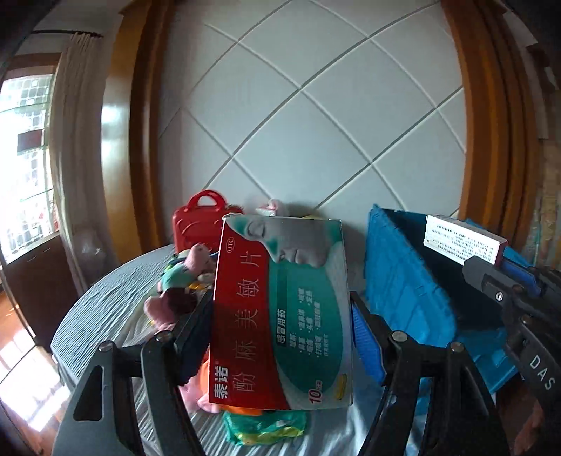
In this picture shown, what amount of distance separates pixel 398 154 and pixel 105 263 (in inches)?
74.05

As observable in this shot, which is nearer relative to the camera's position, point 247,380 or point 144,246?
point 247,380

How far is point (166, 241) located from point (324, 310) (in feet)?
3.906

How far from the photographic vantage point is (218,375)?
0.268 feet

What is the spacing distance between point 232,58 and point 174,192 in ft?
2.405

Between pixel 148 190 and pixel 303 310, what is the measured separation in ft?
3.606

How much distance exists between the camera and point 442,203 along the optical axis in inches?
29.37

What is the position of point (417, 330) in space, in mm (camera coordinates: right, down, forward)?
(175, 121, 218)

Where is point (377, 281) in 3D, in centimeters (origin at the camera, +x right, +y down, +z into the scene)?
(22.5, 10.5, 46.2)

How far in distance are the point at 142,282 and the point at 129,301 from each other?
4.94 inches

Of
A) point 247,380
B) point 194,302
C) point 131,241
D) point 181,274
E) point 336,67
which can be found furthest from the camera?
point 131,241

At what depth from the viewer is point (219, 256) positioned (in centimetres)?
11.6

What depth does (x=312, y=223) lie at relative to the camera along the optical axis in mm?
125

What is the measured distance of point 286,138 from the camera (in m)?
0.821

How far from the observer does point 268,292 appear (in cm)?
10.5

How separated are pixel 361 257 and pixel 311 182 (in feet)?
1.312

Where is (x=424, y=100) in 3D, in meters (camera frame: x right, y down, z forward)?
(0.600, -0.566, 0.618)

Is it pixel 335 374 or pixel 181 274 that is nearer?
pixel 335 374

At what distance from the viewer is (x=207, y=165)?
3.060 feet

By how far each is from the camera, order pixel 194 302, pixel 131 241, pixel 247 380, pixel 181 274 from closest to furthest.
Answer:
1. pixel 247 380
2. pixel 194 302
3. pixel 181 274
4. pixel 131 241

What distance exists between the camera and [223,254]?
0.381 ft

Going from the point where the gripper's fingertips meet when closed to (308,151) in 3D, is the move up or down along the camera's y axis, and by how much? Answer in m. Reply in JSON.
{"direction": "up", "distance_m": 0.380}

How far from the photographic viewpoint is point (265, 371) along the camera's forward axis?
8.4 cm

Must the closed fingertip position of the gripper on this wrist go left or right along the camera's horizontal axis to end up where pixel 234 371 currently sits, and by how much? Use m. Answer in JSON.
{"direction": "left", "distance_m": 0.021}

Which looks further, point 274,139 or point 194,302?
point 274,139

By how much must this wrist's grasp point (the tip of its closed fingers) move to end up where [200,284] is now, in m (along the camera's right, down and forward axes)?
(-0.216, 0.094, 0.418)

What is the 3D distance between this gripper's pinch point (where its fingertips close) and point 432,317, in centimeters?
19.3
